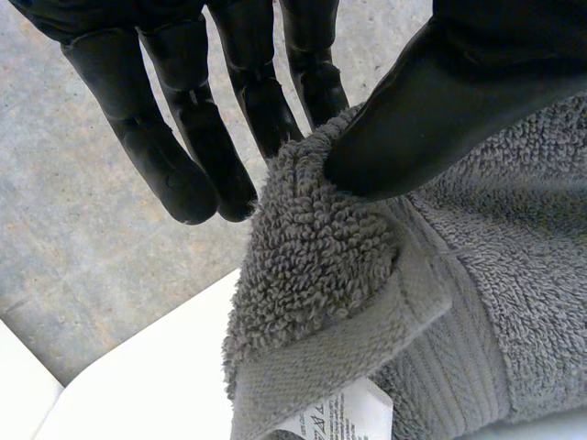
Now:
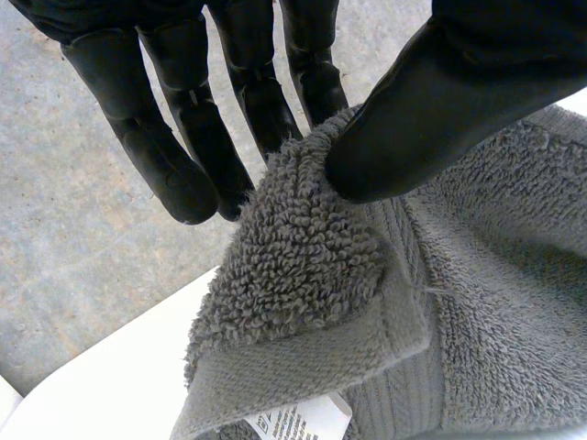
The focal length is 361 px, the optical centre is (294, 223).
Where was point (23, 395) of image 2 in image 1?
[64, 385]
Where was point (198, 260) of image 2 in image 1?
[230, 255]
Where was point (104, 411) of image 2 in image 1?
[145, 402]
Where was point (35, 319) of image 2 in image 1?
[74, 311]
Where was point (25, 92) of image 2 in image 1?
[65, 89]
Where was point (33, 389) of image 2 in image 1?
[73, 379]
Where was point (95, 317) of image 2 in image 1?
[131, 310]
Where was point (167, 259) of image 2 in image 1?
[200, 254]
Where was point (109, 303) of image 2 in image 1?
[144, 297]
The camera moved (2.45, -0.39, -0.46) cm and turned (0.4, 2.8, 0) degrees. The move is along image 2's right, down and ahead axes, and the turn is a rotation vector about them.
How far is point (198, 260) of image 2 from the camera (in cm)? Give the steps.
Match in image 1: (230, 255)
Lens distortion: small
With the camera's turn undone = (230, 255) rotated by (-0.4, -2.8, 0) degrees = (212, 258)
Parallax in x = 212 - 198 = 14 px
Pixels from centre = 212 - 294 = -82 px
Depth = (focal length * move right - pixels from centre * move ahead) / parallax = (361 * 2.45 - (-82) * (-0.46)) / 14 = (884.45 - 37.72) / 14 = 846.73 / 14 = 60.5 cm
